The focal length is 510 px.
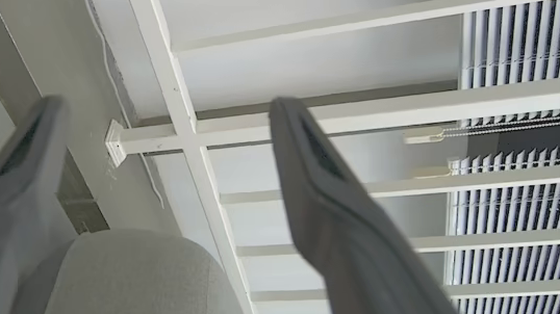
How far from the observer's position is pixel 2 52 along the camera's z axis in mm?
683

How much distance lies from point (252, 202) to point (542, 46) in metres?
0.61

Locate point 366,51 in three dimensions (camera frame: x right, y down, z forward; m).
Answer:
(0.184, -0.231, 1.155)

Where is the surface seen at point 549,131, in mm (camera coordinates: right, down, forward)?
(484, -54, 1074)

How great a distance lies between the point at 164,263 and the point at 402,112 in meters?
0.50

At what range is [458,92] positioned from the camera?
960mm

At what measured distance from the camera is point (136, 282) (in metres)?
0.69

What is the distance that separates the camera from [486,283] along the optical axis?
4.557 feet

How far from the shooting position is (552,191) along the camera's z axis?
1.17 m

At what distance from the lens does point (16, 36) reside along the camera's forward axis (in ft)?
2.23

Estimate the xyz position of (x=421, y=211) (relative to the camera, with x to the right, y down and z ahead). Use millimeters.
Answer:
(305, 116, 1277)

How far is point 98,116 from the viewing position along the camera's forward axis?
3.170 ft

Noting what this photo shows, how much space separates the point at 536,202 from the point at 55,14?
1.02 metres

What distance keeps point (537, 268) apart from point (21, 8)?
1252mm

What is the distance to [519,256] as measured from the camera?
132.3 cm

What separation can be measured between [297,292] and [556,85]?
791mm

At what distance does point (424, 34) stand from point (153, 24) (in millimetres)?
584

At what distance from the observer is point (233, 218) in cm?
125.4
